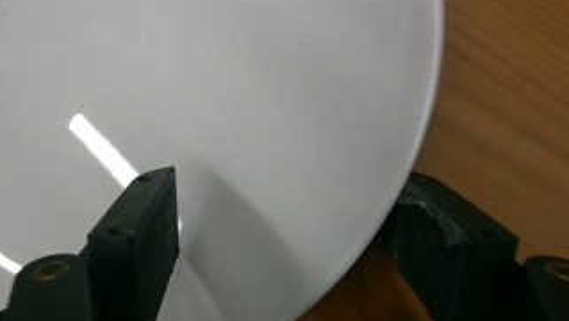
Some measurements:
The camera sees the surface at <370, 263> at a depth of 0.109 metres.
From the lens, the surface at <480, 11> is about 0.118 metres away.
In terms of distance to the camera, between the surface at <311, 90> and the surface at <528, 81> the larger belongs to the surface at <528, 81>.
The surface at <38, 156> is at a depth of 0.104 metres.
